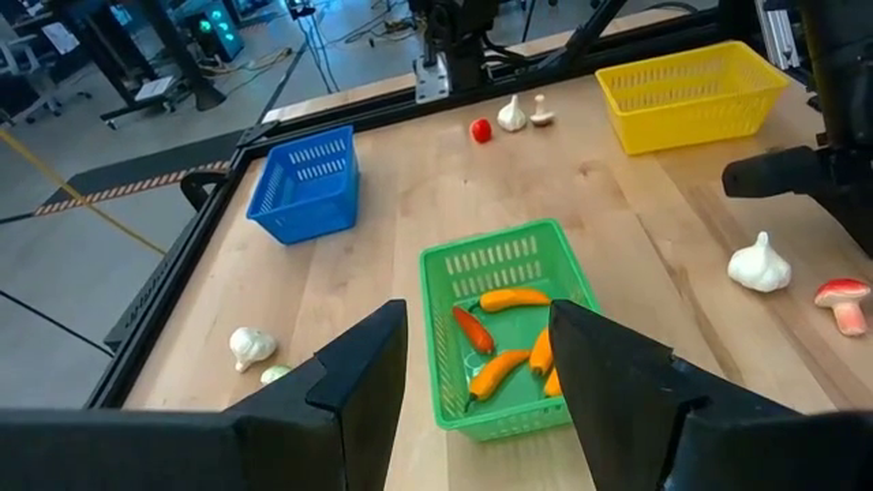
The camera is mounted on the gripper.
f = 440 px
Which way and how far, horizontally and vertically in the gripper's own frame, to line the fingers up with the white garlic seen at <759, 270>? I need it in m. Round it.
0.21 m to the right and 0.06 m down
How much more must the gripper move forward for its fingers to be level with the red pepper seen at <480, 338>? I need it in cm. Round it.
roughly 20 cm
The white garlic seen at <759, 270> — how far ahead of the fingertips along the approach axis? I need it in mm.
roughly 187 mm
